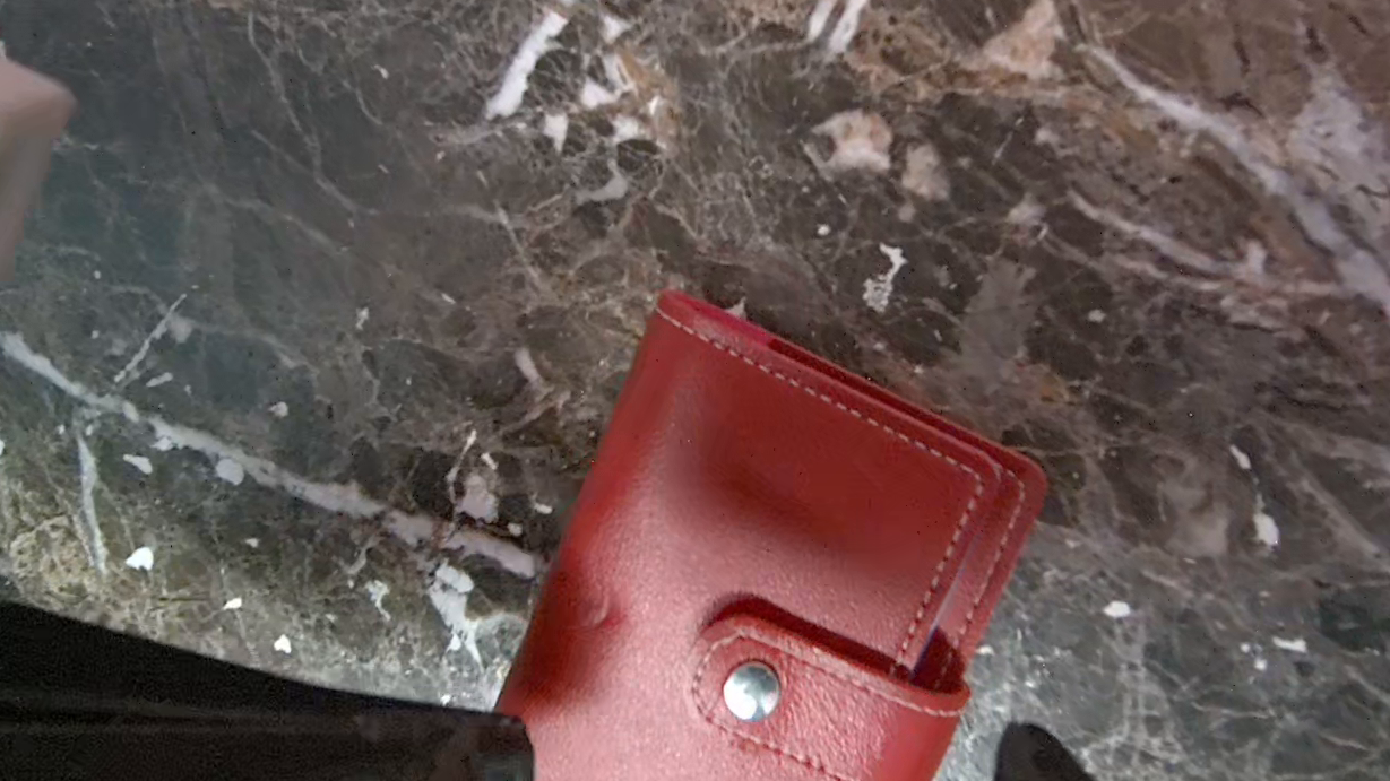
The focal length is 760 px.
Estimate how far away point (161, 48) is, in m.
0.187
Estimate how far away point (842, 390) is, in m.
0.137
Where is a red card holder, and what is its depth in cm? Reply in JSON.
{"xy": [802, 527], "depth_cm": 13.7}
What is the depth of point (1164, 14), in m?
0.138
